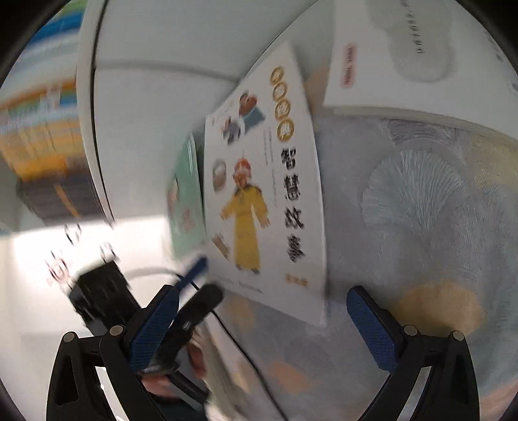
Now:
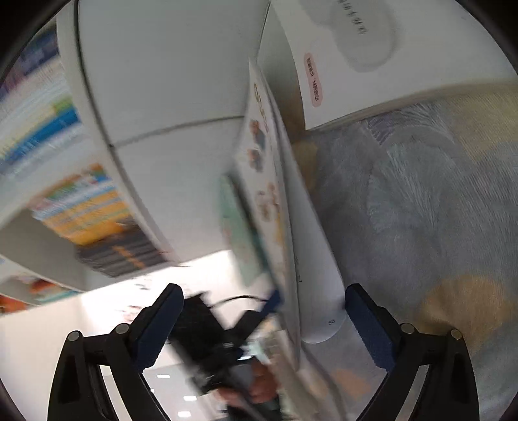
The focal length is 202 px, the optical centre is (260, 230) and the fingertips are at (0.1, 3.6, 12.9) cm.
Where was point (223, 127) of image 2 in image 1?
[212, 85]
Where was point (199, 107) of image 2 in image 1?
[201, 56]
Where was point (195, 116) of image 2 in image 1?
[192, 63]
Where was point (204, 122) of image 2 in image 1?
[196, 73]
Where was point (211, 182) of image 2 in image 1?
[175, 140]
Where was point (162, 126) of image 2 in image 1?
[155, 59]
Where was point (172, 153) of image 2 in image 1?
[150, 94]
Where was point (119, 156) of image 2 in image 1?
[95, 82]
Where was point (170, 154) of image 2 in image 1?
[147, 95]
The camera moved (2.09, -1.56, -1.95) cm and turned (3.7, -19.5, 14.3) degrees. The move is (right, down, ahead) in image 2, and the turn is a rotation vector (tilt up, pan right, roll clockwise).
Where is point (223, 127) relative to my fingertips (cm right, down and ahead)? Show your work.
Same point in image 1: (212, 85)
Lens distortion: too large to triangulate
Depth by eye ≈ 24.0 cm
Right of the camera ≈ -5.0 cm
Down from the camera ≈ -13.7 cm
From the fingertips = (right, down, depth) - fingertips = (-5.0, -13.7, 24.0) - (0.1, 3.6, 12.9) = (-5.1, -17.3, 11.1) cm
Between the fingers? no
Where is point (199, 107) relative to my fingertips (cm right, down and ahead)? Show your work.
Same point in image 1: (201, 56)
Lens distortion: too large to triangulate
Depth by eye ≈ 19.9 cm
Right of the camera ≈ -7.2 cm
Down from the camera ≈ -14.6 cm
From the fingertips = (right, down, depth) - fingertips = (-7.2, -14.6, 19.9) - (0.1, 3.6, 12.9) = (-7.3, -18.2, 7.0) cm
Between the fingers? no
